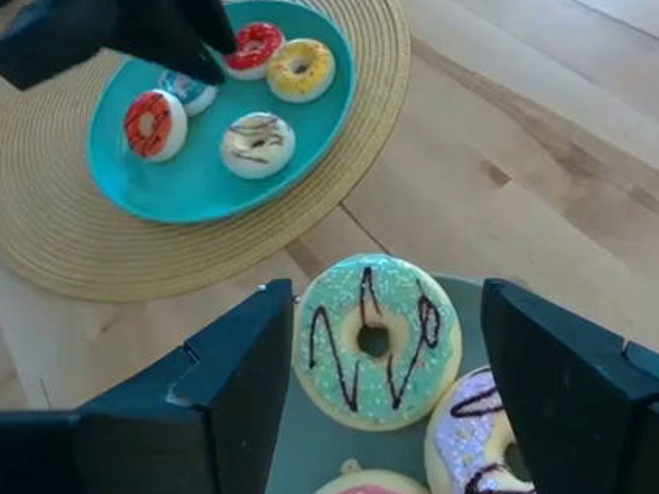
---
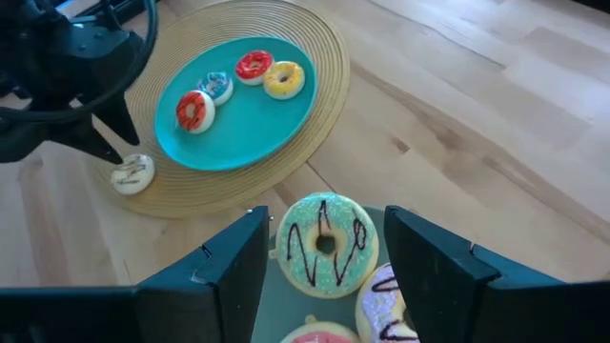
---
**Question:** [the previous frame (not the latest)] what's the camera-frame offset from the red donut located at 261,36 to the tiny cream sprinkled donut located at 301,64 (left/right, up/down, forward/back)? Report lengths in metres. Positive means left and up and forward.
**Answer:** -0.033, -0.028, -0.022

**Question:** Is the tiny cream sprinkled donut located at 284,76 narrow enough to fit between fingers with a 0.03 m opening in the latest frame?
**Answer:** nope

